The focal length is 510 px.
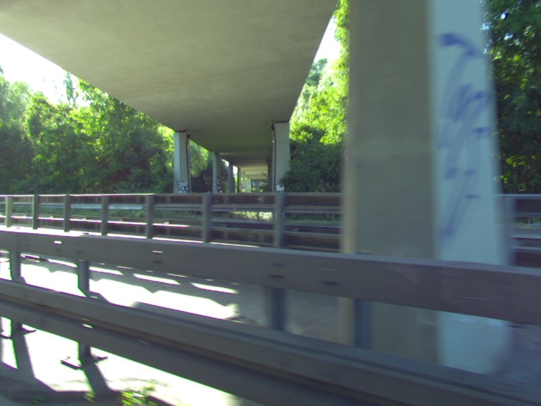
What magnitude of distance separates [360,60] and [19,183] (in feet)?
161

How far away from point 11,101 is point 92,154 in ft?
144

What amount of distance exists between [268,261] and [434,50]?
579 centimetres

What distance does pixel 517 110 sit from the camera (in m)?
20.7

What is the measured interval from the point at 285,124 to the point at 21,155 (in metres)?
32.5

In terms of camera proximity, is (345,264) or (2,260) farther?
(2,260)

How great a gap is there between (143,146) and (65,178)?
22.0ft

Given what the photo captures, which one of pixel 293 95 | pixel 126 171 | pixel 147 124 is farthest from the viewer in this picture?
pixel 147 124

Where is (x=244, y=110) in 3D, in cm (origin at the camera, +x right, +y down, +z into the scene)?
(-142, -477, 2709)

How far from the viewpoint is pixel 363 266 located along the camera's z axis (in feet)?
26.7

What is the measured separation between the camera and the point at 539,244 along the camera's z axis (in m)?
11.3

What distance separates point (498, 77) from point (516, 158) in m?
4.30

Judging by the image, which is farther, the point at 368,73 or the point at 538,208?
the point at 538,208

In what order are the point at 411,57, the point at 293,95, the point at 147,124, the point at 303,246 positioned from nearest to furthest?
the point at 411,57 → the point at 303,246 → the point at 293,95 → the point at 147,124

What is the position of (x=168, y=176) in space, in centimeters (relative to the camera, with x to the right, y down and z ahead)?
(-700, -173, 3472)

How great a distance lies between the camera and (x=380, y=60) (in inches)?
138

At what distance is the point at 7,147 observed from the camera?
5103cm

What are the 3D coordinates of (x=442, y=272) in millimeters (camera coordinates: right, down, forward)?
(2432, 962, 7355)

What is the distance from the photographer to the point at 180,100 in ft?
75.5

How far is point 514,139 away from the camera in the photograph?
23.6 metres

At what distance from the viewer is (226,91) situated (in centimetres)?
2120

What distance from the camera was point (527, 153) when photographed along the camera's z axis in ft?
79.0
